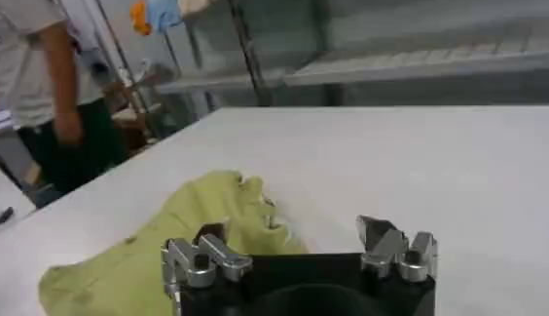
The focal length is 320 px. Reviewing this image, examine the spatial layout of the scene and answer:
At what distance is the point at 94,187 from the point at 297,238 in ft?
1.41

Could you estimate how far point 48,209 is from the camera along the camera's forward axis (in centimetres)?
54.0

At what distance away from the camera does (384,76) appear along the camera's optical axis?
0.93 meters

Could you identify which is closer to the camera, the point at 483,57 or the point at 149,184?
the point at 149,184

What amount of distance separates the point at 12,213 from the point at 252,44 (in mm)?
809

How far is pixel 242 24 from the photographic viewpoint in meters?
1.07

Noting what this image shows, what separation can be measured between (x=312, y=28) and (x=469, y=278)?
1271 millimetres

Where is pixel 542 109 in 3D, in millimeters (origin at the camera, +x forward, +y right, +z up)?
(366, 320, 57)

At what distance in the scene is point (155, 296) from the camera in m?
0.26

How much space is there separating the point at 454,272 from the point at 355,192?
0.429ft

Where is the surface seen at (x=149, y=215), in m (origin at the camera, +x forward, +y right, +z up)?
(0.420, -0.160, -0.073)

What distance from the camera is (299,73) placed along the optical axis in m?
1.17

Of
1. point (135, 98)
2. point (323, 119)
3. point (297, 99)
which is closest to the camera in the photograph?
point (323, 119)

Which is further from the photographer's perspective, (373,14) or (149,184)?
(373,14)

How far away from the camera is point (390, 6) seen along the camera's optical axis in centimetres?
118.3

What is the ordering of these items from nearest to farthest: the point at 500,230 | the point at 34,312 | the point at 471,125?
1. the point at 500,230
2. the point at 34,312
3. the point at 471,125

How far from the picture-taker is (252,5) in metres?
1.18

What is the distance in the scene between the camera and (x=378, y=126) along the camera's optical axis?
0.46 metres

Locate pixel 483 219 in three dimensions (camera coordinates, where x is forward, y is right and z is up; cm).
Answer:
(24.8, 16.6, -4.9)

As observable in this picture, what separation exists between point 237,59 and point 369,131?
150.5 cm

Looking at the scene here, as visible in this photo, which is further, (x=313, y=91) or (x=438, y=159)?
(x=313, y=91)

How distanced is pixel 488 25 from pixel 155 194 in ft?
3.60

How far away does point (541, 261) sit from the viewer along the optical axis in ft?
0.66
